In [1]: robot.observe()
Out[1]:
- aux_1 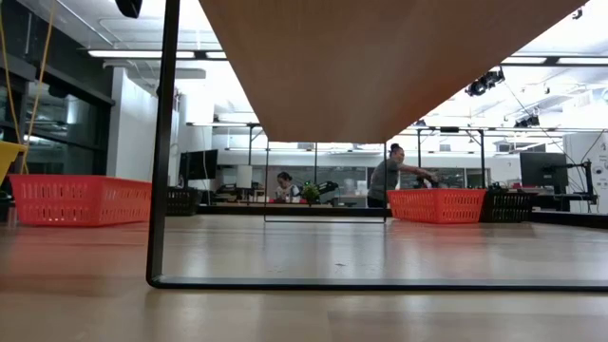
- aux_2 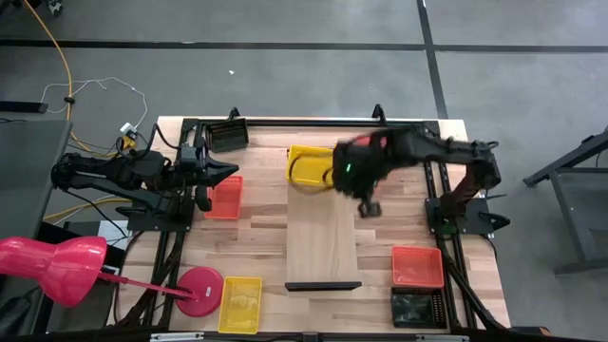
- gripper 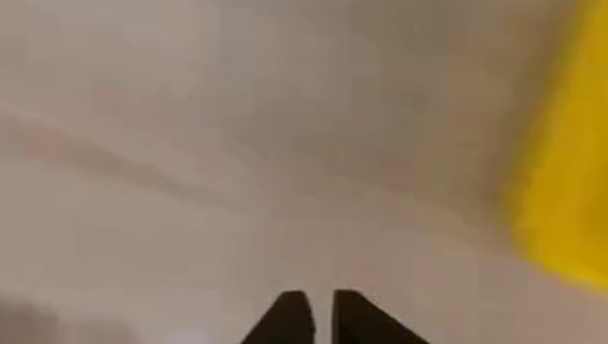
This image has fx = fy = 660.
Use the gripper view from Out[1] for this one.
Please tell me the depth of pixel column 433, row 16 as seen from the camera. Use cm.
I'd estimate 23.5 cm.
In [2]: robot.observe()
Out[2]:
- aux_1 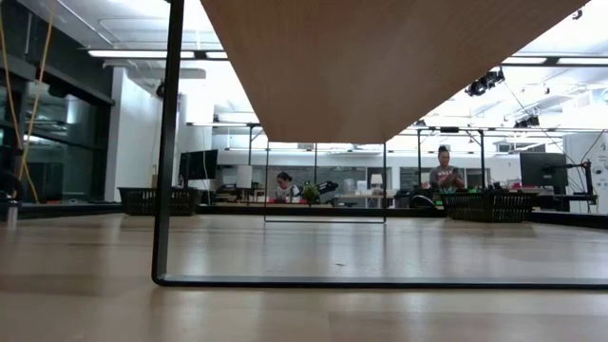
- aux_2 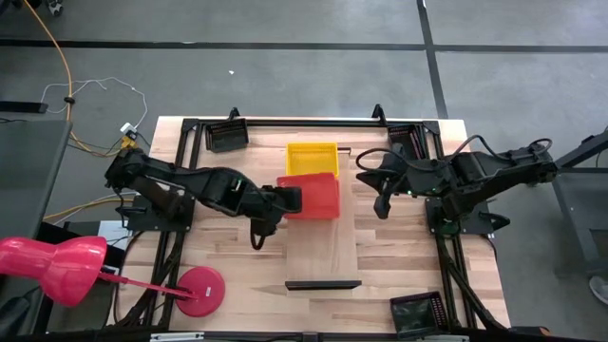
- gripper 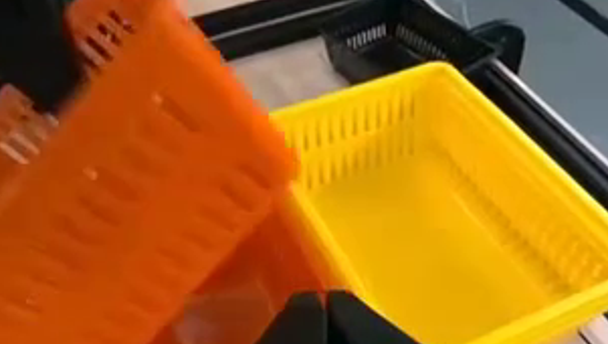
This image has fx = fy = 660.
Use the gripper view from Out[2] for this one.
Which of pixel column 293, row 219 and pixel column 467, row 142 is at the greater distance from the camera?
Pixel column 467, row 142 is farther.
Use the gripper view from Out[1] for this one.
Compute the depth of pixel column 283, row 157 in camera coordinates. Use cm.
Somewhere near 22.9 cm.
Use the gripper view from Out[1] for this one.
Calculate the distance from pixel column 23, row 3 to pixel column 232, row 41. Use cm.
roughly 7.5 cm
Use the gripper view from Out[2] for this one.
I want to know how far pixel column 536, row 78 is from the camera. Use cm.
I'd say 220.8 cm.
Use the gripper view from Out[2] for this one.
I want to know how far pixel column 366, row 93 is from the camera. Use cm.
Somewhere near 34.8 cm.
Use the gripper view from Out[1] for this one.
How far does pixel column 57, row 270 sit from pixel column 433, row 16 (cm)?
Somewhere around 15.7 cm.
